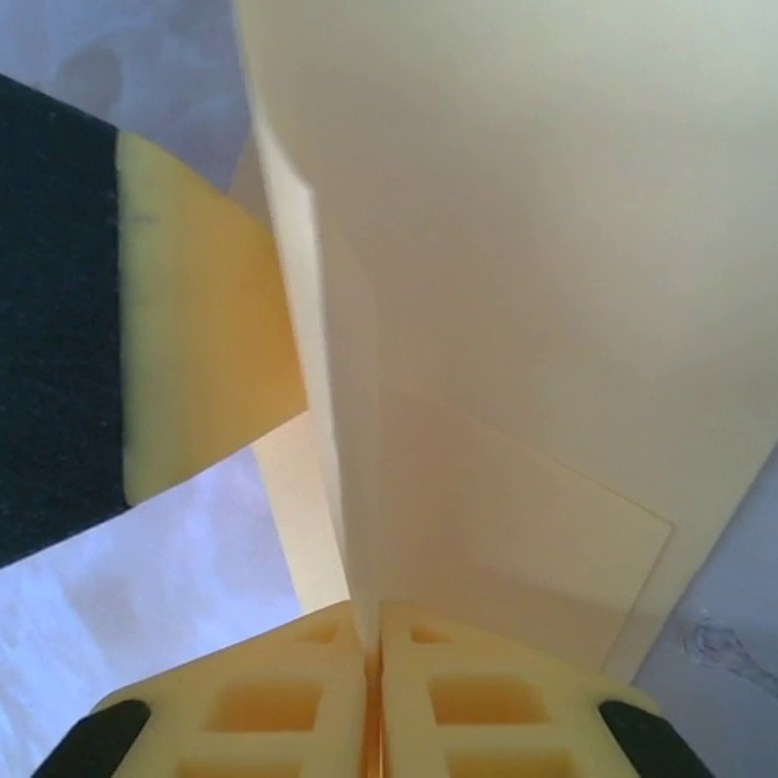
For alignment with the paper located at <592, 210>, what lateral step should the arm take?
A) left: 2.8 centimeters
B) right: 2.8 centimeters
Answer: B
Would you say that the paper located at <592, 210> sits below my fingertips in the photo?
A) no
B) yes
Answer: A
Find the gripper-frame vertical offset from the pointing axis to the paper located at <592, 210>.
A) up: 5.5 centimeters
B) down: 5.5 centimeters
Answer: A
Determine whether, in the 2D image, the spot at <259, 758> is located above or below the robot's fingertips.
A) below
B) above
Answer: A
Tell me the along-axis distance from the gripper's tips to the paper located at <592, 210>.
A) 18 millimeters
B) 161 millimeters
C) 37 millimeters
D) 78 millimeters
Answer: A
